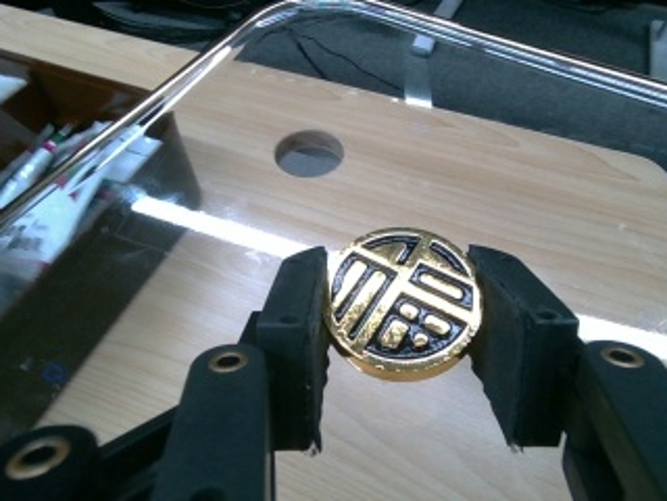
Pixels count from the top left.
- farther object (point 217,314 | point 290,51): point 290,51
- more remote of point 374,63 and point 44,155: point 374,63
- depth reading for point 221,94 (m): 0.37
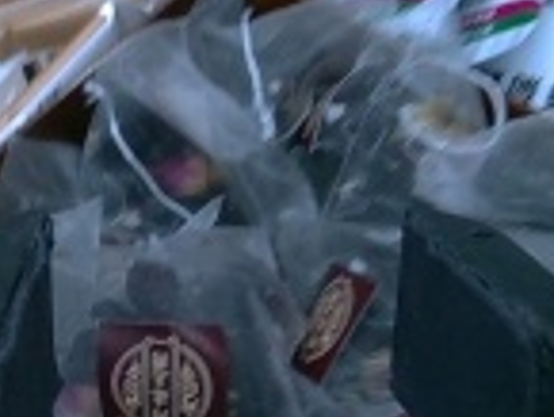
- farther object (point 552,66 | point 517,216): point 552,66
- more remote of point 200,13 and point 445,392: point 200,13
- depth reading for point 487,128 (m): 0.17
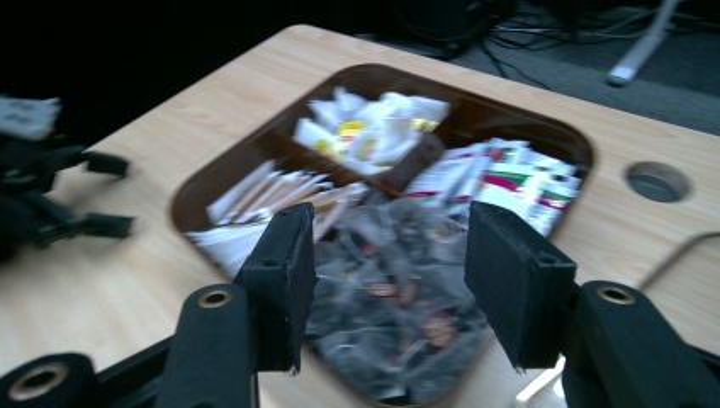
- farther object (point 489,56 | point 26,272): point 489,56
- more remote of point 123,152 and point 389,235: point 123,152
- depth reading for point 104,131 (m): 1.08
